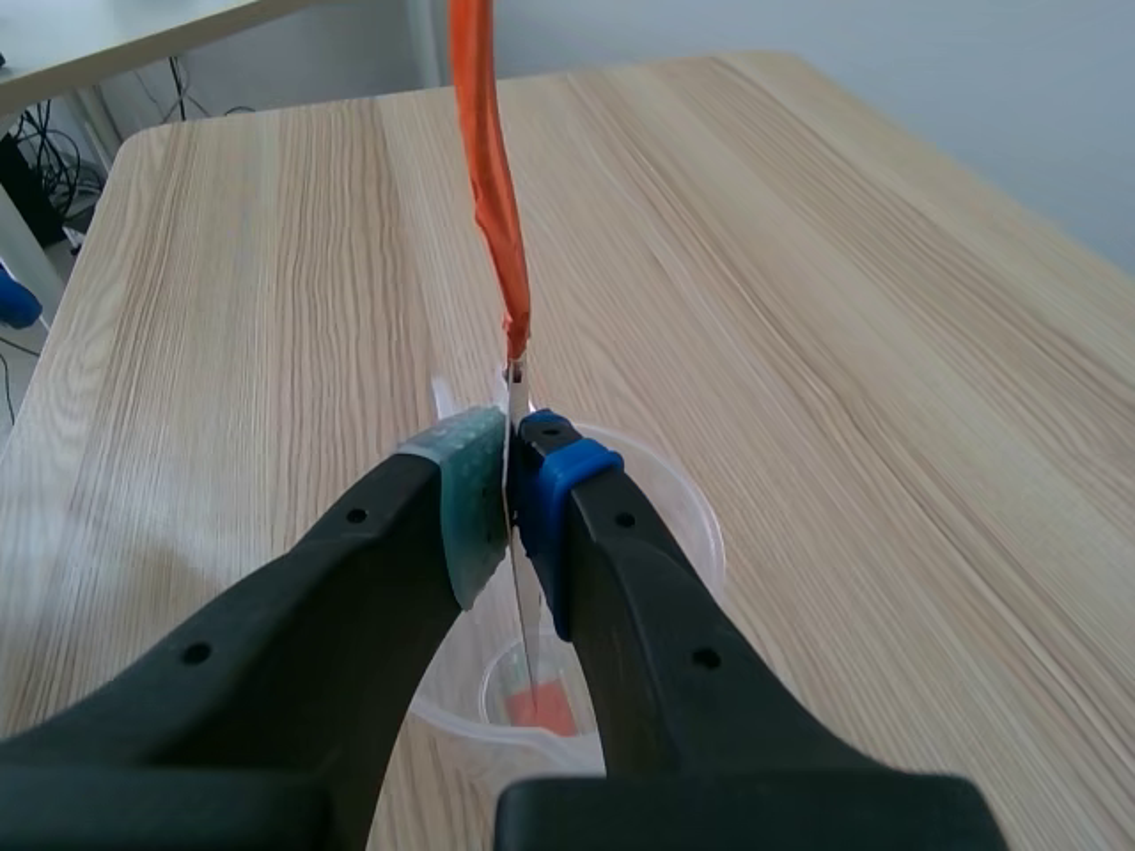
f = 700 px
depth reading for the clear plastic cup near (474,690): 24.3 centimetres
